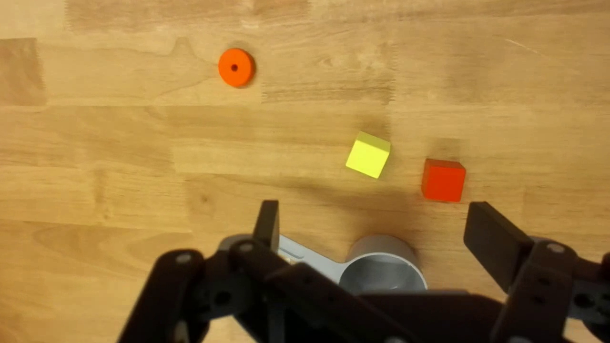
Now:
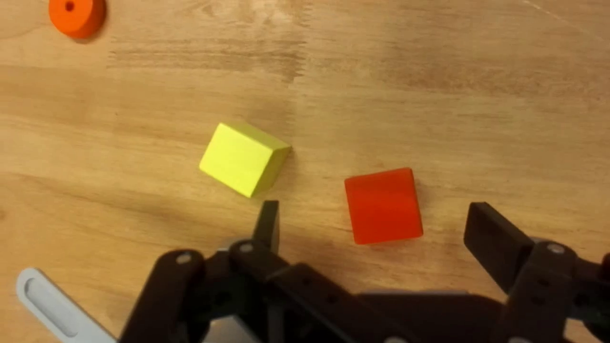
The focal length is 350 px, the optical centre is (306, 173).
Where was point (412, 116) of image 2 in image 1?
[462, 120]
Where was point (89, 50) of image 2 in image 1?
[247, 92]
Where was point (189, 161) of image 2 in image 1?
[326, 156]
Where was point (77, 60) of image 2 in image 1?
[239, 99]
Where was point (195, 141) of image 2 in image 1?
[329, 144]
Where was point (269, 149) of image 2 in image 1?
[387, 153]
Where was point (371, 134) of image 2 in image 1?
[438, 131]
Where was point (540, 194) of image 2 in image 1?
[533, 157]
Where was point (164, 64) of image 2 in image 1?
[301, 98]
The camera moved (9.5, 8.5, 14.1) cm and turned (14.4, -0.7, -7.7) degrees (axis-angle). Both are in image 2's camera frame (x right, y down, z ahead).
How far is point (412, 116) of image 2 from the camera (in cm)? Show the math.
Same point in image 1: (462, 120)
Lens distortion: small
With the camera's turn undone = (462, 120) rotated by (-14.4, 0.7, 7.7) degrees = (467, 230)
Parallax in y = 230 - 116 = 114 px
Pixels from centre = 230 - 173 = 57 px
Depth = (focal length * move down - pixels from centre * move ahead) / parallax = (350 * 8.5 - 57 * 14.1) / 114 = (2975 - 803.7) / 114 = 2171.3 / 114 = 19.0 cm
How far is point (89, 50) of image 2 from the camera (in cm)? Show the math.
Same point in image 1: (247, 92)
Lens distortion: small
With the camera's turn undone = (247, 92) rotated by (-14.4, 0.7, 7.7) degrees = (258, 175)
Parallax in x = 258 - 89 = 169 px
Pixels from centre = 258 - 306 = -48 px
Depth = (focal length * move right - pixels from centre * move ahead) / parallax = (350 * 9.5 - (-48) * 14.1) / 169 = (3325 - (-676.8)) / 169 = 4001.8 / 169 = 23.7 cm
